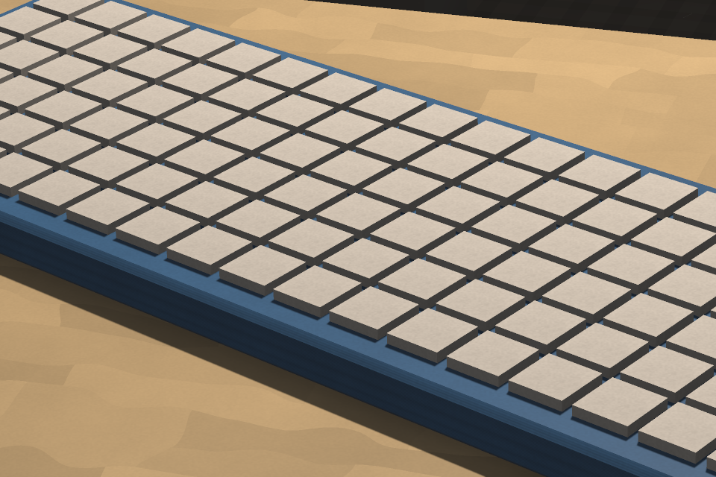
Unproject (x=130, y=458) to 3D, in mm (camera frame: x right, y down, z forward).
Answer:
(-55, 53, 672)

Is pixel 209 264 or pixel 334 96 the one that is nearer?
pixel 209 264

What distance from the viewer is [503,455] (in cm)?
66.2

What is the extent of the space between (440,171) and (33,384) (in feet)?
0.437

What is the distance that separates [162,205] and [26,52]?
113mm

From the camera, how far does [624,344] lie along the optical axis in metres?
0.678

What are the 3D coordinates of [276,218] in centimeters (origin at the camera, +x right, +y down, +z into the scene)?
(-2.2, -0.5, 74.5)

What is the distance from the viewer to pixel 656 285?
70.4 cm

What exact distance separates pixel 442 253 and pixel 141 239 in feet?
0.265

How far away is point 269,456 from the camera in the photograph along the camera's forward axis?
2.200 ft

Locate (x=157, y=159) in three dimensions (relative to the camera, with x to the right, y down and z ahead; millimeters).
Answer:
(-56, -22, 783)

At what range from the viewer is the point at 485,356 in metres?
0.675

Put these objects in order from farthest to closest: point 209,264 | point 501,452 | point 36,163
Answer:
point 36,163, point 209,264, point 501,452

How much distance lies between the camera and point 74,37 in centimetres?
85.9

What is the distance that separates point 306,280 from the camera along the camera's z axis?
2.340 ft

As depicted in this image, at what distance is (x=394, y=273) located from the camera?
2.344ft

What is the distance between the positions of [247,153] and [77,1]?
5.00 inches

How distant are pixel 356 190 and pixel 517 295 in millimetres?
78

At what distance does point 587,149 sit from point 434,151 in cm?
4.3

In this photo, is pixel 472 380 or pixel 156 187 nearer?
pixel 472 380

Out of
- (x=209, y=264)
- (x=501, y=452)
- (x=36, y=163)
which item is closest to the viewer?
(x=501, y=452)

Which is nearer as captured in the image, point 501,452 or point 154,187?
point 501,452

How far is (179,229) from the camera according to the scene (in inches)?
29.20
